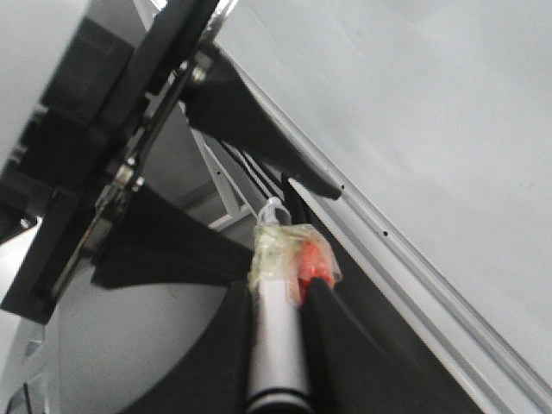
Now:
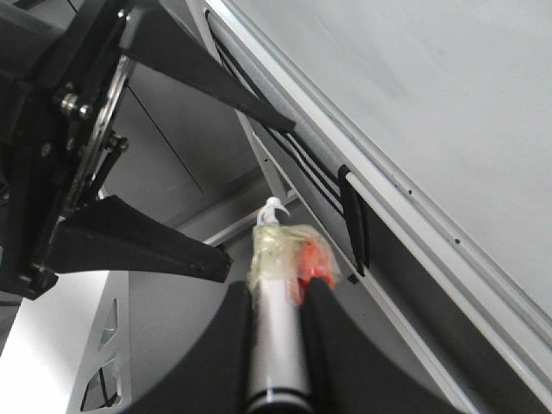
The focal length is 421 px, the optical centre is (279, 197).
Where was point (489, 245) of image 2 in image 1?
[413, 233]
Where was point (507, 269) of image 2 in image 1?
[430, 257]
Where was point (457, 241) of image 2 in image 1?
[386, 232]
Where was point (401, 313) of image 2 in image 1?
hidden
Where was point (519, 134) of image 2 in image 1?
[430, 113]
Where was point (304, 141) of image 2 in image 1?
hidden
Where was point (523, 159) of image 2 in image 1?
[435, 138]
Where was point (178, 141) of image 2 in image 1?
hidden
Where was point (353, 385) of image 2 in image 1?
on the gripper
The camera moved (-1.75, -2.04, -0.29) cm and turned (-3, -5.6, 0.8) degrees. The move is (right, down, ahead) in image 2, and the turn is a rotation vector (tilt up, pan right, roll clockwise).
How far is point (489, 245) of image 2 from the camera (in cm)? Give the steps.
In image 1: (413, 233)
Lens distortion: small
Corrected for the turn = (413, 233) rotated by (3, 5.6, -0.8) degrees = (460, 210)
Parallax in y = 210 - 245 = -35 px
Pixels from centre = 210 - 197 = 13 px
Depth = (focal length * move down - pixels from centre * move ahead) / parallax = (421 * (-2.04) - 13 * (-0.29)) / (-35) = (-858.84 - (-3.77)) / (-35) = -855.07 / (-35) = 24.4 cm
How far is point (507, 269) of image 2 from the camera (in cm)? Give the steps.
In image 1: (430, 257)
Lens distortion: small
Corrected for the turn = (430, 257) rotated by (3, 5.6, -0.8) degrees = (478, 234)
Parallax in y = 234 - 269 = -35 px
Pixels from centre = 234 - 197 = 37 px
Depth = (focal length * move down - pixels from centre * move ahead) / parallax = (421 * (-2.04) - 37 * (-0.29)) / (-35) = (-858.84 - (-10.73)) / (-35) = -848.11 / (-35) = 24.2 cm
